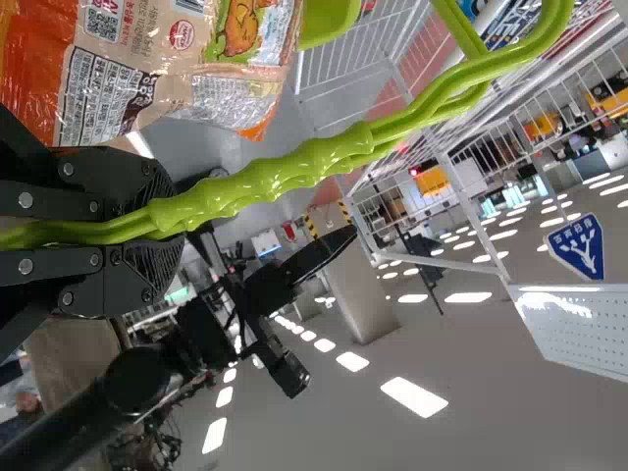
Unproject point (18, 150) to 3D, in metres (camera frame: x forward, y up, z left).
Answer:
(0.118, 0.025, 0.091)

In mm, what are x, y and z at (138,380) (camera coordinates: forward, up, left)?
(391, -152, 178)

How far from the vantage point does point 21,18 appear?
18.4cm

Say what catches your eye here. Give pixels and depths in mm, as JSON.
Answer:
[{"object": "basket handles", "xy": [295, 177], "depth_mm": 150}]

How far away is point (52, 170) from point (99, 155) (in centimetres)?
2.7

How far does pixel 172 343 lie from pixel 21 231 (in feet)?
1.027

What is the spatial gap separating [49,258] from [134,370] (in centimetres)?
32.1

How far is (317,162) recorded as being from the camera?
0.152m

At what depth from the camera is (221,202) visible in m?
0.148

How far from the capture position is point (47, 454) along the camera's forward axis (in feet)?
1.211

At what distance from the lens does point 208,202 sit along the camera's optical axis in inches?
5.86

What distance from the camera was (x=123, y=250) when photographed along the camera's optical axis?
0.153 m

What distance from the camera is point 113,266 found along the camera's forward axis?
15.0 cm

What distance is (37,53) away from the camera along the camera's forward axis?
191 millimetres

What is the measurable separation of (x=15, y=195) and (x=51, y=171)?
2.8cm
